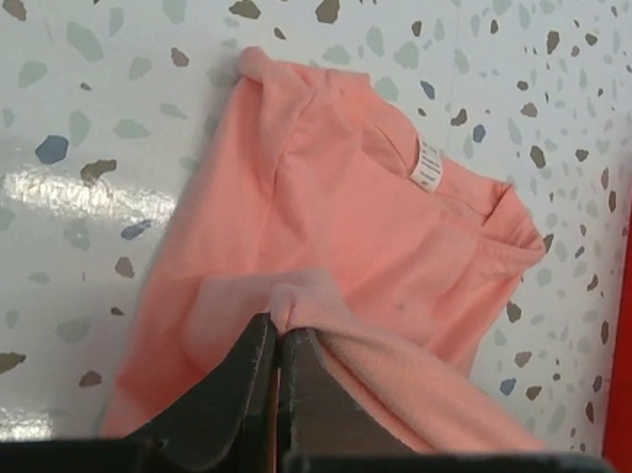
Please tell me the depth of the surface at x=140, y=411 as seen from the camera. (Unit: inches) 10.6 in.
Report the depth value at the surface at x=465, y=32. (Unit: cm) 41.7 cm.
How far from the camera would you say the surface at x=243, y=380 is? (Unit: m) 0.098 m.
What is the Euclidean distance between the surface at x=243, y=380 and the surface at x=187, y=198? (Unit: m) 0.209 m.
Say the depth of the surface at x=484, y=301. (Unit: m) 0.390 m.
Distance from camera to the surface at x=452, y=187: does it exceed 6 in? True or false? True.
